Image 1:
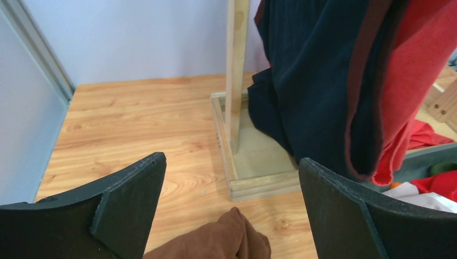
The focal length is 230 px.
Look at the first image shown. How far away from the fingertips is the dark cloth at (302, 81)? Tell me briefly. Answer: The fingertips are 21.5cm from the dark cloth at (302, 81).
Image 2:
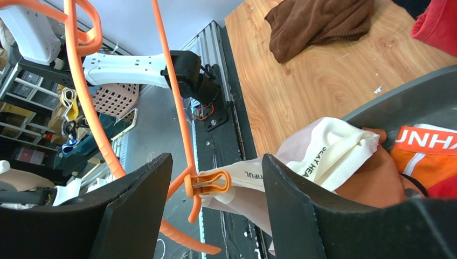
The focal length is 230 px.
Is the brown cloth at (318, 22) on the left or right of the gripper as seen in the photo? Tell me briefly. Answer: Easy: right.
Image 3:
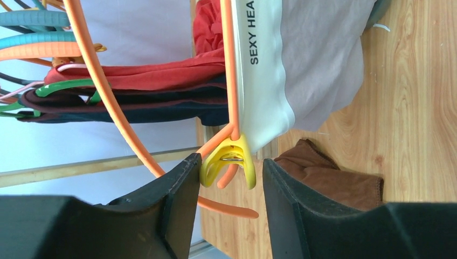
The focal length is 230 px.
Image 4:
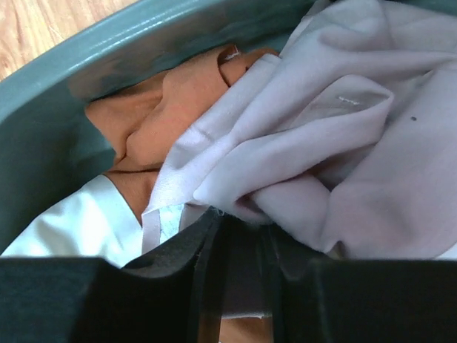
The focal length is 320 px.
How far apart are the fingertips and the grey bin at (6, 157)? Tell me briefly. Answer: About 9.4cm straight-line.
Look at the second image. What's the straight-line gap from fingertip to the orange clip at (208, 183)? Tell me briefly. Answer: Approximately 4.3cm.
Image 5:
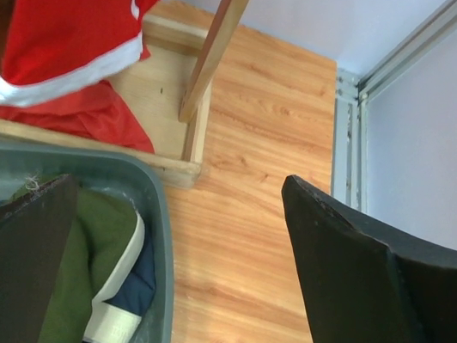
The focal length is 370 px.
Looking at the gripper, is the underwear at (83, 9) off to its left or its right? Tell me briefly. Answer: Going by the photo, left.
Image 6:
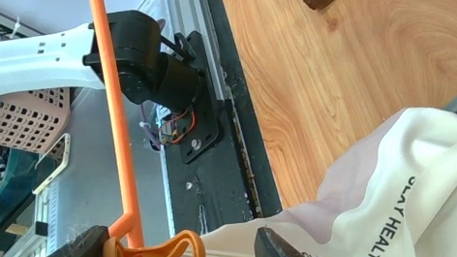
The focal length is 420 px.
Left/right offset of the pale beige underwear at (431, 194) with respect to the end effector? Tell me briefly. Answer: Roughly 13.1cm right.
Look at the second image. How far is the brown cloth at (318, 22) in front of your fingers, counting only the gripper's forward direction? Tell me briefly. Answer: 33.7cm along the approach axis.
